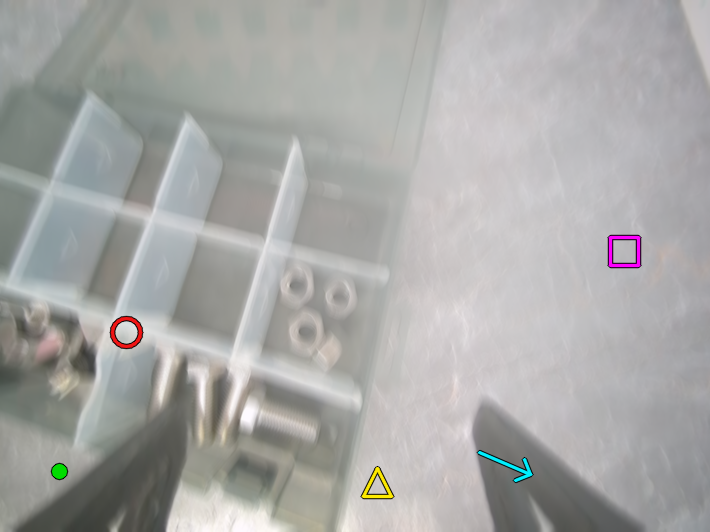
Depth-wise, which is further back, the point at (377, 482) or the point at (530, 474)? point at (377, 482)
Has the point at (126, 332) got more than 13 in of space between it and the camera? no
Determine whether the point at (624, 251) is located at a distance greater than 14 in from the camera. no
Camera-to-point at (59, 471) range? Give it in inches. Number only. 7.7
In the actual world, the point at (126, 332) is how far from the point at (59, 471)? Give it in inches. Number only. 4.9
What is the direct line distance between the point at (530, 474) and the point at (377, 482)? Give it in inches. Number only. 6.2
